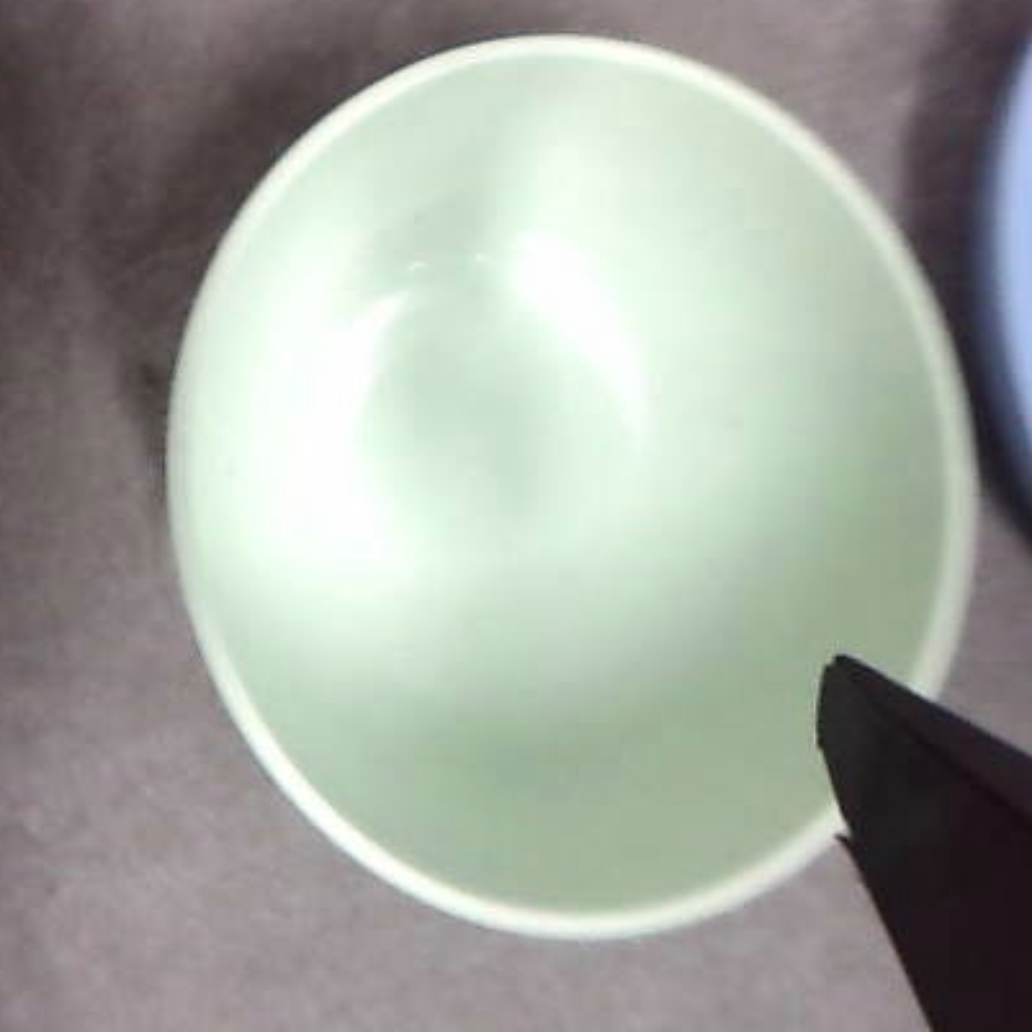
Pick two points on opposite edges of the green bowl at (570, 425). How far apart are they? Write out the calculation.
Physical size ~ 14.0 cm
Edge pixels: (321, 827), (810, 136)
Size in pixels = sqrt((810 - 321)**2 + (827 - 136)**2) = 847 px
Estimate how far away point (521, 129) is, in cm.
20.2
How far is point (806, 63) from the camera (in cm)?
26.8
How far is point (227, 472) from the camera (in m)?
0.186
